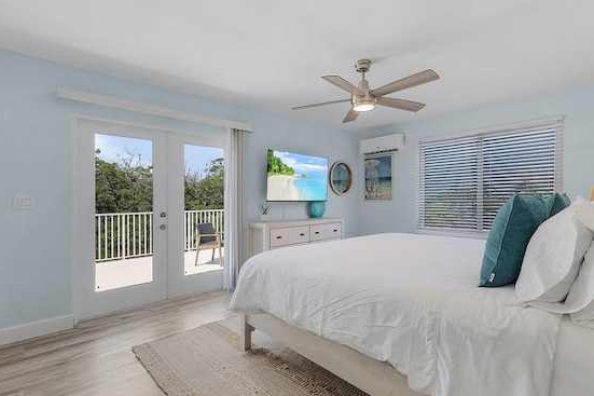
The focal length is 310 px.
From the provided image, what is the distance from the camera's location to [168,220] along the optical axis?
363 centimetres

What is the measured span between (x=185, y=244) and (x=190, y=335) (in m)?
1.34

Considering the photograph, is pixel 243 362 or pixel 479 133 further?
pixel 479 133

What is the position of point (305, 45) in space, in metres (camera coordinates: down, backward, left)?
(-1.22, -2.48, -0.07)

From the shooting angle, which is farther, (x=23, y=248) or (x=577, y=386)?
(x=23, y=248)

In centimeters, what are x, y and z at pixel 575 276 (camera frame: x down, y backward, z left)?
(29, -108, -101)

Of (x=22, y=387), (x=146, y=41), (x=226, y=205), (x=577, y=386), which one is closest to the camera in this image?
(x=577, y=386)

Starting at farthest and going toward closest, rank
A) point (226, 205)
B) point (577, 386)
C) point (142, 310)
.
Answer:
point (226, 205), point (142, 310), point (577, 386)

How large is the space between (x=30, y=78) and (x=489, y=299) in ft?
12.3

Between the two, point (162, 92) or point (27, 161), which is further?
point (162, 92)

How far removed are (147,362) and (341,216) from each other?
379 centimetres

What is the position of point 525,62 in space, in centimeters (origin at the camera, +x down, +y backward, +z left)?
(-122, -271, -206)

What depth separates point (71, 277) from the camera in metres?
2.96

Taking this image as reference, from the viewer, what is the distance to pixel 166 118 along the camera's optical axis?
357 centimetres

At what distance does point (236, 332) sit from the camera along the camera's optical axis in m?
2.73

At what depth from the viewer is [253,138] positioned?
4332 millimetres

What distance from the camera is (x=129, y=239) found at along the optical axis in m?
3.36

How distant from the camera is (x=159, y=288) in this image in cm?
355

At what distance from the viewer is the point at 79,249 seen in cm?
305

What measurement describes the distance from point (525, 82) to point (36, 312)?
523 cm

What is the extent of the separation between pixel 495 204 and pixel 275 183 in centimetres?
300

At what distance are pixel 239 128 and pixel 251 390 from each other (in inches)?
119

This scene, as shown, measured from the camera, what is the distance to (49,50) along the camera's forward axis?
263 centimetres
